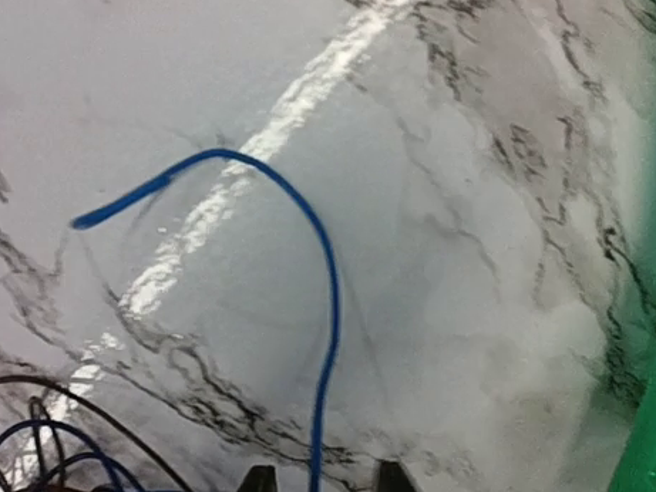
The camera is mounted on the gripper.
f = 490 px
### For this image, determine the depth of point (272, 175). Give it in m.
0.117

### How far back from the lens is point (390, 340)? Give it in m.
0.124

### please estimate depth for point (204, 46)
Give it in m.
0.111

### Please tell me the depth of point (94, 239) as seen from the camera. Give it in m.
0.119

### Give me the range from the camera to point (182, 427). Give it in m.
0.128

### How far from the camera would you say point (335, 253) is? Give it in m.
0.120

